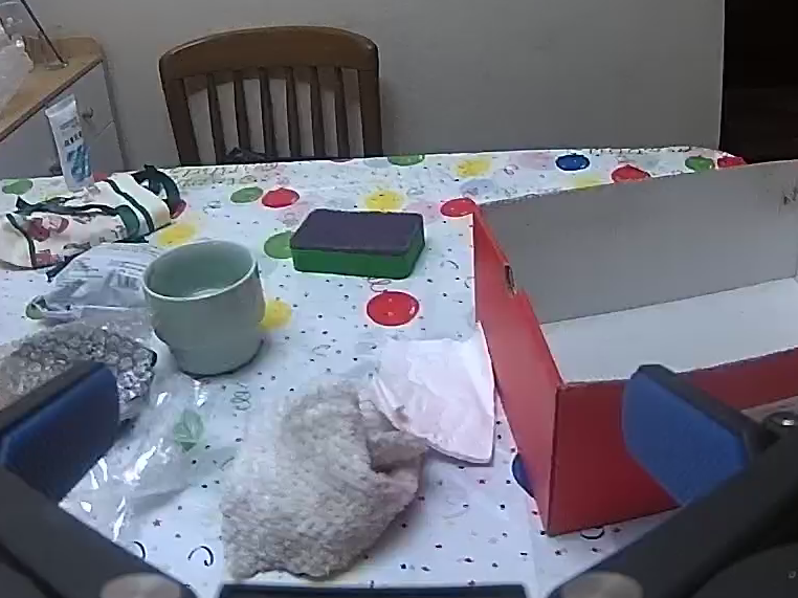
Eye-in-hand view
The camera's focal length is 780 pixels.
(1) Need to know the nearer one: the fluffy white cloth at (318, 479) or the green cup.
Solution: the fluffy white cloth
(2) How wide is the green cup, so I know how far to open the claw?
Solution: 77 millimetres
